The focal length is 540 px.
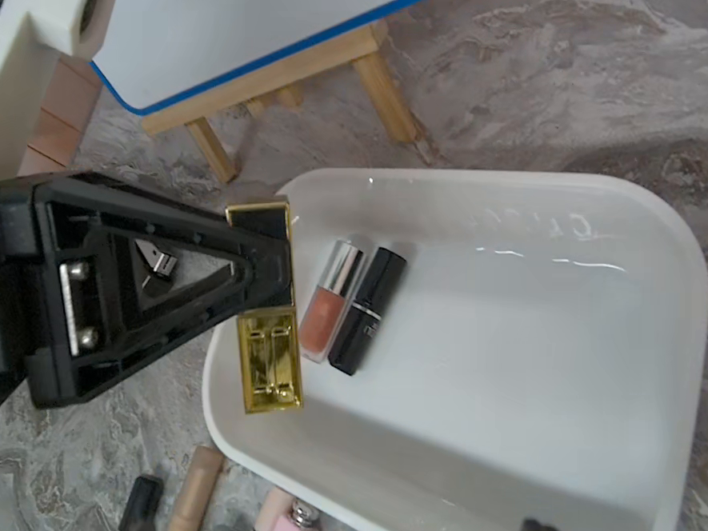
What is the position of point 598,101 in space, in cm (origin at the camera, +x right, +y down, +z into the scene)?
(14.4, -9.0, 31.8)

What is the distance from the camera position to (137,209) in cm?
16.3

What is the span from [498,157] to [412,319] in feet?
0.36

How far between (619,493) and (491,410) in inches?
2.68

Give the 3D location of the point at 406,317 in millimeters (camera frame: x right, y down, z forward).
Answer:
(32, 30, 338)

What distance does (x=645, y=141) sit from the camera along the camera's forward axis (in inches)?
11.59

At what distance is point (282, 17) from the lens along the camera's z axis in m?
0.34

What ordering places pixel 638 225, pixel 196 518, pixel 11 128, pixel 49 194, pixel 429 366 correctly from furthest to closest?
pixel 196 518
pixel 429 366
pixel 638 225
pixel 11 128
pixel 49 194

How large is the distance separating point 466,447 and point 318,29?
248 mm

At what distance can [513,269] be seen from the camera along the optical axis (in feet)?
1.01

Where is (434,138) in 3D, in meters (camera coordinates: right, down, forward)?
(0.056, -0.084, 0.377)

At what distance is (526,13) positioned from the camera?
36.9 cm

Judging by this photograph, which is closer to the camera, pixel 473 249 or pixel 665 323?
pixel 665 323

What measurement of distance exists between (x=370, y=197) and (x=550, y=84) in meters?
0.13

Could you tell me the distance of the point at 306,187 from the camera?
0.34 m

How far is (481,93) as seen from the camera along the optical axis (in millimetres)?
368

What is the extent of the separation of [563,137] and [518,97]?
0.150 ft

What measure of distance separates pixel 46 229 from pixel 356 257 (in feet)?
0.73

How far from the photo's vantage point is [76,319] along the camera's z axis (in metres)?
0.15

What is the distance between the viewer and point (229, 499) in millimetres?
368

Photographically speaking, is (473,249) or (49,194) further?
(473,249)

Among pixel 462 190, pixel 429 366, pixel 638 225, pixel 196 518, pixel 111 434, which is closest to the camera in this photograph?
pixel 638 225
